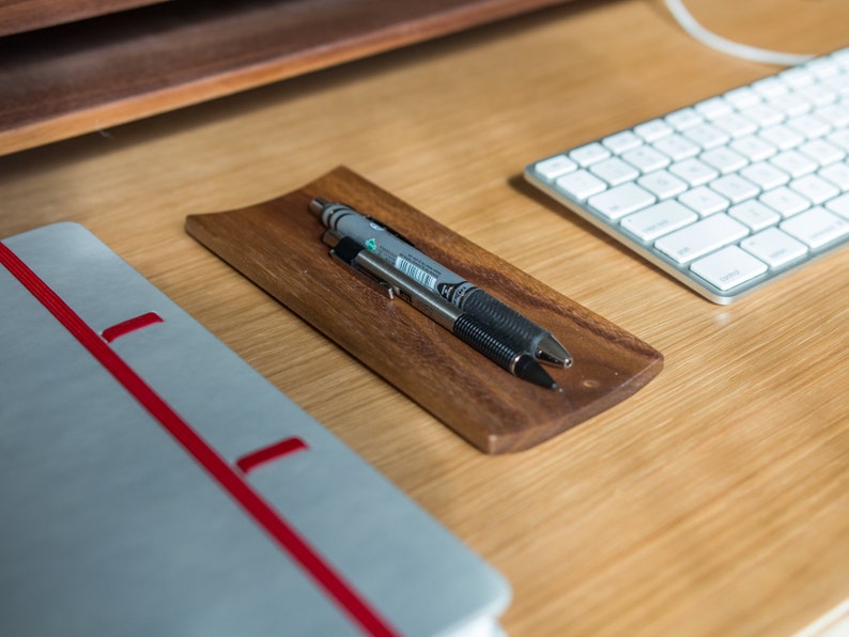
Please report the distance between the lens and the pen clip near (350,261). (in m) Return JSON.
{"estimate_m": 0.485}

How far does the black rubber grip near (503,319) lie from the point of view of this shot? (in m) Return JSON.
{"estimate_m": 0.452}

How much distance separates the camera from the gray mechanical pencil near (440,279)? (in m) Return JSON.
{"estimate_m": 0.468}

